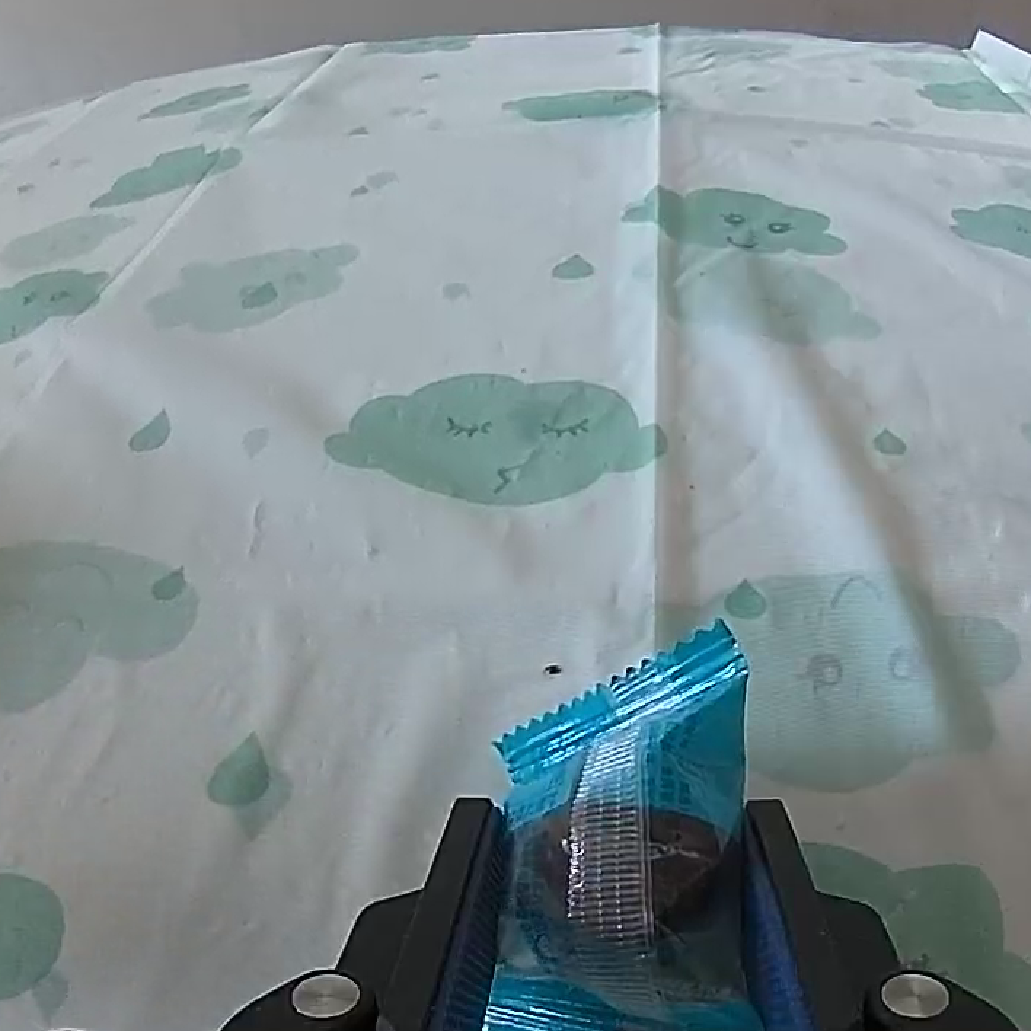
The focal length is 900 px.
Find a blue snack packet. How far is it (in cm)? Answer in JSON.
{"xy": [619, 964], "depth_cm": 9.6}
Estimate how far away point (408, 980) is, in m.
0.079
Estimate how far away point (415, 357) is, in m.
0.212
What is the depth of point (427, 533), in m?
0.173
